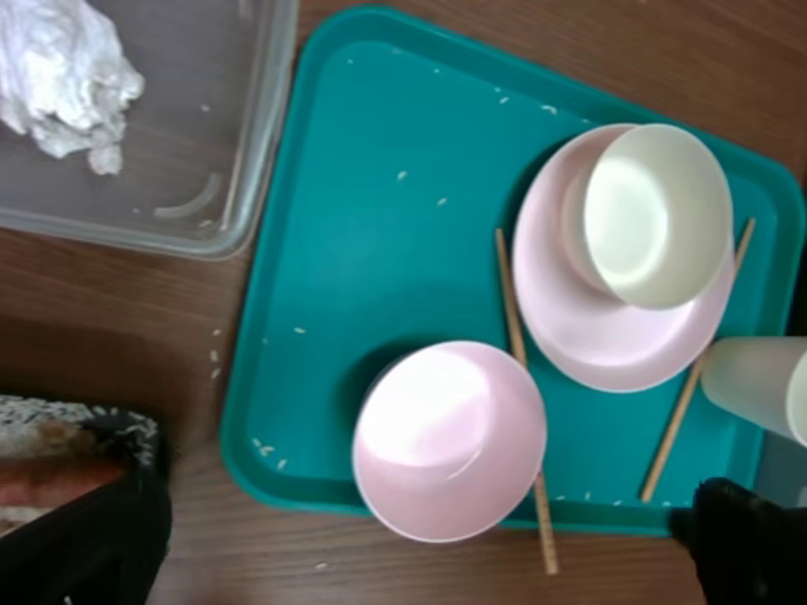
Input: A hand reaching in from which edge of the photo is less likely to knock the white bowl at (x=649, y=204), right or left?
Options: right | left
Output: left
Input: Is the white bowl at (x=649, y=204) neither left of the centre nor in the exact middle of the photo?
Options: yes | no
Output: yes
